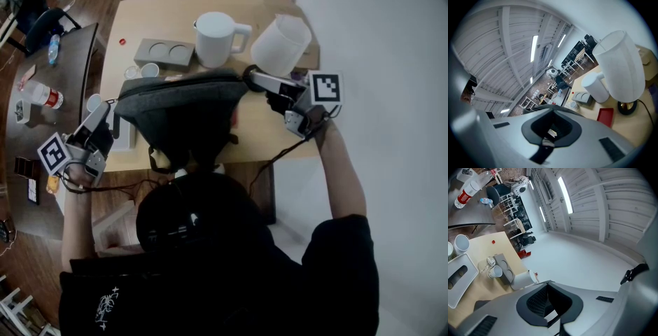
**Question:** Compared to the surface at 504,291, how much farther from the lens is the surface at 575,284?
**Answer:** roughly 0.49 metres

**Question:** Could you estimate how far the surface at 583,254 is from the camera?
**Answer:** roughly 1.29 metres

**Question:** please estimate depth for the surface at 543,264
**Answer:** roughly 1.34 metres

